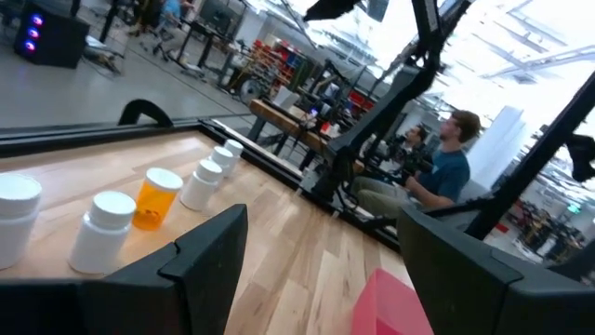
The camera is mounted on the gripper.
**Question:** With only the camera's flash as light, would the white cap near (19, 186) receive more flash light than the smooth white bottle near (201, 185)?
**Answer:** Yes.

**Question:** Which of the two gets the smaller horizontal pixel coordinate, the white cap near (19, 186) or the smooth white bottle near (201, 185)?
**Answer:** The white cap.

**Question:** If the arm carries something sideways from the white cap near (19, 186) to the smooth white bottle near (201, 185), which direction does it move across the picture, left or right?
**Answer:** Right.

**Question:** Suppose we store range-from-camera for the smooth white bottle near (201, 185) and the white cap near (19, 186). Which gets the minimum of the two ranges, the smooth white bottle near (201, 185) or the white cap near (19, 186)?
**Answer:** The white cap.

